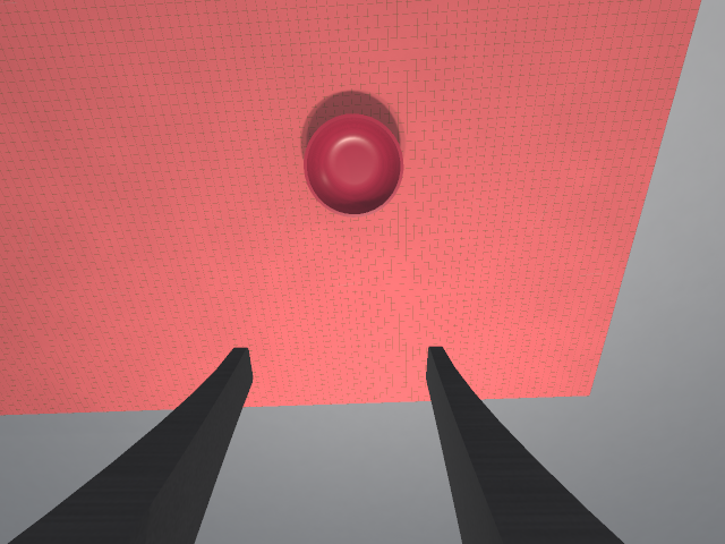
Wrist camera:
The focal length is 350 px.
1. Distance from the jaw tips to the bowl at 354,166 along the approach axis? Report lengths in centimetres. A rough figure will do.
25 cm.
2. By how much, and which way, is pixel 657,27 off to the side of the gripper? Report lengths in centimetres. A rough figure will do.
Right 26 cm.
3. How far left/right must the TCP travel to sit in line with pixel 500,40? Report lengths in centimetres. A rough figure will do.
Right 13 cm.
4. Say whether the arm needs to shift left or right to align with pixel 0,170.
Left.
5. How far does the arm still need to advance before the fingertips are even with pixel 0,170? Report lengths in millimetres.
261 mm.
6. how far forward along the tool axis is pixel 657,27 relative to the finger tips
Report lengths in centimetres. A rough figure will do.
25 cm.
